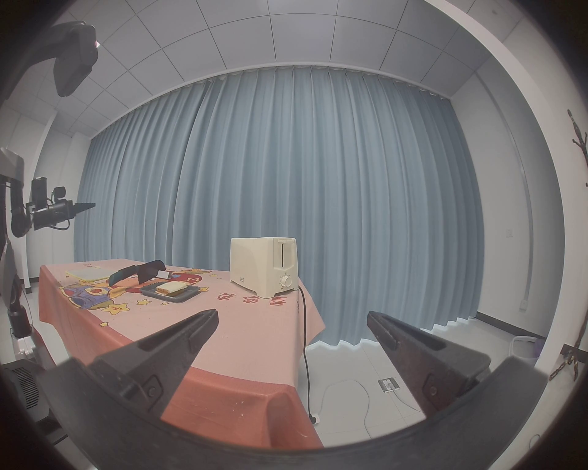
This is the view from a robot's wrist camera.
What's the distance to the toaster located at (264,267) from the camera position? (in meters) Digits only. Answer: 0.4
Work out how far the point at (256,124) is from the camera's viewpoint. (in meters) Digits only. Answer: 1.3
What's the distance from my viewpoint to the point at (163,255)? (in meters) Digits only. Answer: 1.3
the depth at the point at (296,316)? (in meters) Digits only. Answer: 0.3
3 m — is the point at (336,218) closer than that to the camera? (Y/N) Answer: Y.
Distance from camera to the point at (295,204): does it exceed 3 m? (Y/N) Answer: N.
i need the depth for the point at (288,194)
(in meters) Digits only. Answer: 1.2
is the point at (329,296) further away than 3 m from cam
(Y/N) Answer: N.
